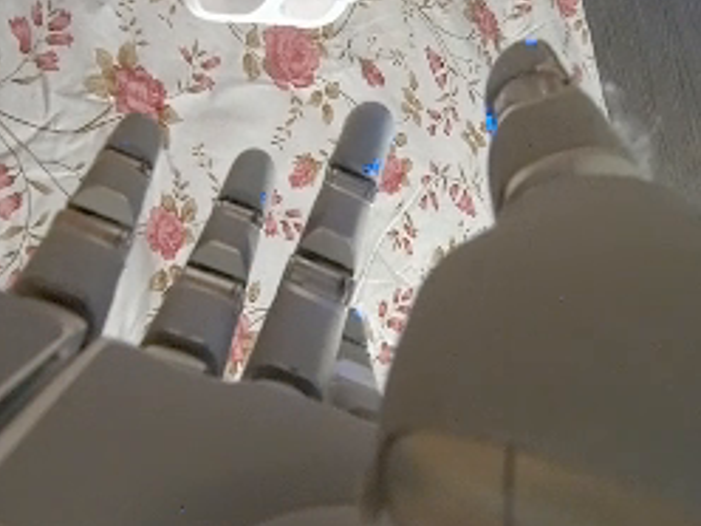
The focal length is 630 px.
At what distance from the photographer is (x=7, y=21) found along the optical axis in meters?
0.545

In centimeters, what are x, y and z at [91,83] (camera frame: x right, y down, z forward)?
(-24.8, -15.9, 58.7)

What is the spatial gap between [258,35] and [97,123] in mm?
216

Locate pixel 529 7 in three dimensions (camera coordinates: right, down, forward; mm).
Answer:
(288, -383, 1006)

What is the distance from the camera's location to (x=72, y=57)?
1.891 feet

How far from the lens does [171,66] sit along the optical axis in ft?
2.093

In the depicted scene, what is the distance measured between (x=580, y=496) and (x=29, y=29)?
2.077 ft

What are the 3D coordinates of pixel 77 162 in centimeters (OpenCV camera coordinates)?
(-25.7, -8.8, 57.9)

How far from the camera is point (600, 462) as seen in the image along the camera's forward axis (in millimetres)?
47

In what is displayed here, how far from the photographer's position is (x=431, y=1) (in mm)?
898

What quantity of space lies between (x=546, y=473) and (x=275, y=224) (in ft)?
2.197

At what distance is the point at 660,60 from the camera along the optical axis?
1794 mm

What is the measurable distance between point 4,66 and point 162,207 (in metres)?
0.181

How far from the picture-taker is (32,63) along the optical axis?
55.7 cm

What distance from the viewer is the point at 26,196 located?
0.552m

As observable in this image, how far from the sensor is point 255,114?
699 mm

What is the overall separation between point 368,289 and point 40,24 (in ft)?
1.451

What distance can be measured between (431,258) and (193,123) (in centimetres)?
36.0
